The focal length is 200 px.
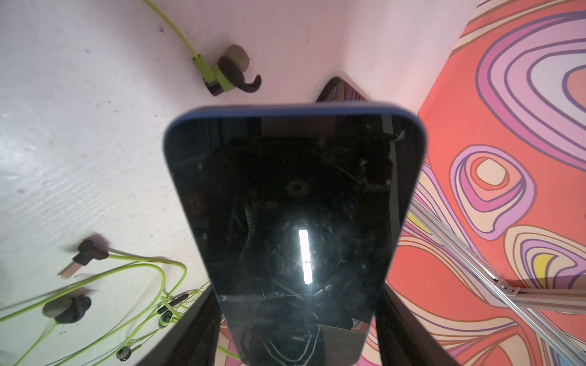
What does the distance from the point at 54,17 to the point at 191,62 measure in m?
0.042

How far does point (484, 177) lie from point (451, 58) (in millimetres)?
250

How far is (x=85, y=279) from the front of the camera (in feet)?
0.465

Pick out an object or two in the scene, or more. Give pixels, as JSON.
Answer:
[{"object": "blue-edged phone", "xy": [295, 205]}]

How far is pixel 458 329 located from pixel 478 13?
662mm

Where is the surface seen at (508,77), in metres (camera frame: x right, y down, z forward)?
(0.329, -0.146, 0.311)

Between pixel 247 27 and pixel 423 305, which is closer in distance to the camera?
pixel 247 27

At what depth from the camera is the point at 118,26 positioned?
2.86 inches

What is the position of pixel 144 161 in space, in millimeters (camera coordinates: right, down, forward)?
(-82, -10, 112)

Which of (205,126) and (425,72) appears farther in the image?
(425,72)

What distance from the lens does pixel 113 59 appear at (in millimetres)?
78

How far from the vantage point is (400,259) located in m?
0.623

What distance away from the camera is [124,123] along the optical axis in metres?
0.094

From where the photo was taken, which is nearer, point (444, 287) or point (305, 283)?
point (305, 283)

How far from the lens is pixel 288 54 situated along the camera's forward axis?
4.98 inches

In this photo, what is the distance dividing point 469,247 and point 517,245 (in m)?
0.133

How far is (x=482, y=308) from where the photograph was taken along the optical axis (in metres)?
0.551

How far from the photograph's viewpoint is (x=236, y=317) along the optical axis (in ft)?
0.287
